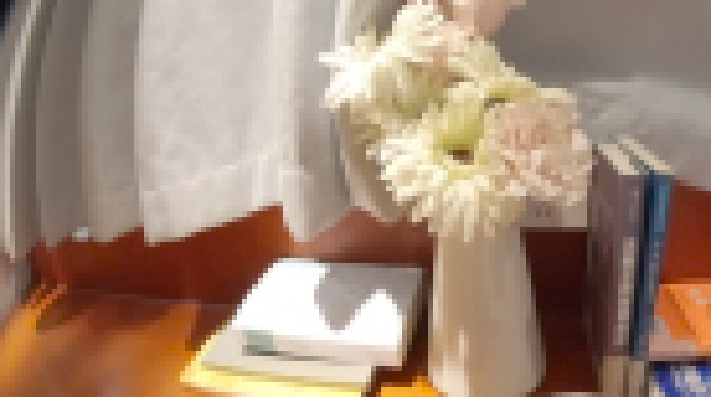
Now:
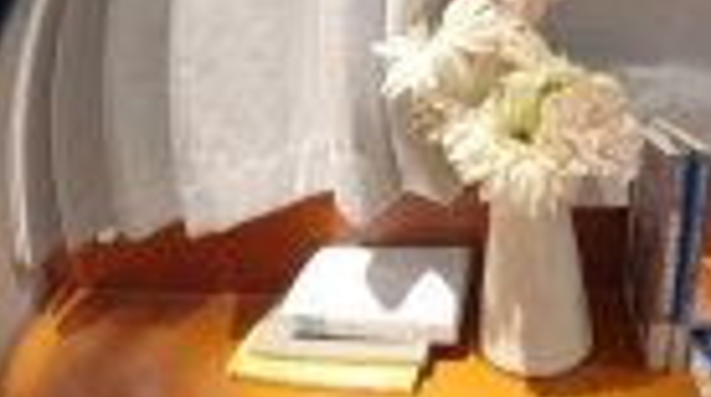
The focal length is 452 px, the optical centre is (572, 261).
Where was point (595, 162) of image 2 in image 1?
[534, 183]
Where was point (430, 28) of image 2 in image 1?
[378, 37]
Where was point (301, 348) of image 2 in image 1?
[250, 363]
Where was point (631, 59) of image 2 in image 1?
[597, 73]
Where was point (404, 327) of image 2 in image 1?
[348, 348]
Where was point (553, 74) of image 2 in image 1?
[499, 87]
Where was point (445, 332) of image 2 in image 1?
[389, 355]
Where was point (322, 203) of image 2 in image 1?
[276, 215]
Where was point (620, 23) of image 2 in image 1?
[587, 34]
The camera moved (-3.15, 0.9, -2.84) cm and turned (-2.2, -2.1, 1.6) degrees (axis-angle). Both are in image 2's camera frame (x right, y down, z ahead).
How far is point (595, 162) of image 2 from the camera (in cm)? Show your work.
In image 1: (534, 183)
Lens distortion: small
With the camera's turn undone = (534, 183) rotated by (2.2, 2.1, -1.6) degrees = (548, 166)
Disparity in x = 548 - 595 = -47 px
Pixels from centre = 548 - 572 = -24 px
Depth = (focal length * move right - pixels from centre * move ahead) / disparity = (452 * (-3.15) - (-24) * (-2.84)) / (-47) = (-1423.8 - 68.16) / (-47) = -1491.96 / (-47) = 31.7 cm
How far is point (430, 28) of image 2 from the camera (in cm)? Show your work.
In image 1: (378, 37)
Lens distortion: too large to triangulate
Depth by eye: about 35.3 cm
